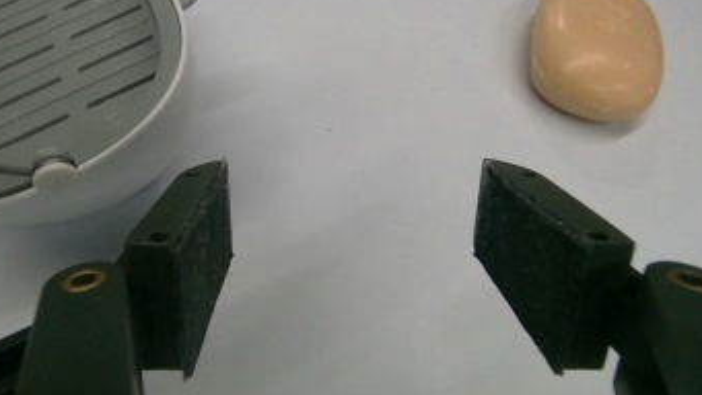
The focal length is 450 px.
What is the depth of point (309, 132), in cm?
18.1
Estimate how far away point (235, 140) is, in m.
0.176
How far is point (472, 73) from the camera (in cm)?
20.9
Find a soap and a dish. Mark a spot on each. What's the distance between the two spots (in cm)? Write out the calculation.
Soap: at (595, 46), depth ≈ 19.4 cm
Dish: at (25, 64), depth ≈ 14.6 cm
Difference in the image plane ≈ 22.0 cm
Depth difference = 19.4 - 14.6 = 4.8 cm
Total distance = sqrt(difference in the image plane^2 + depth difference^2) = sqrt(22.0^2 + 4.8^2) = 22.5 cm
